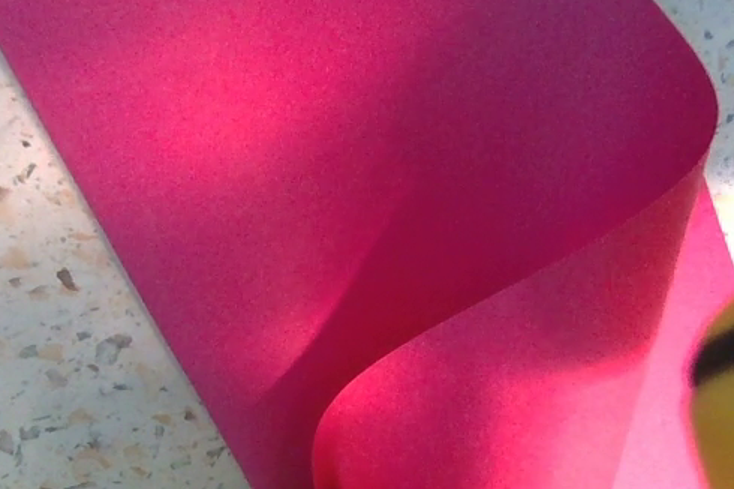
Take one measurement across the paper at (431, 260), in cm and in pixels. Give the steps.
True size ≈ 10.1 cm
Endpoints: (200, 392), (714, 101)
Size in the image = √((714 - 200)² + (392 - 101)²) = 591 px
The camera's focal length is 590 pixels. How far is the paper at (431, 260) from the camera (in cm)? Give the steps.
Depth = focal length × true size / size in the image = 590 × 10.1 / 591 = 10.1 cm
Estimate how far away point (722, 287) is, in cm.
10.6
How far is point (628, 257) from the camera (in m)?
0.101
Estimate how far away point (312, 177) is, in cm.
8.9
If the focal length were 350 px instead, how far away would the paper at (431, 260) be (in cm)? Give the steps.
Depth = focal length × true size / size in the image = 350 × 10.1 / 591 = 6.0 cm
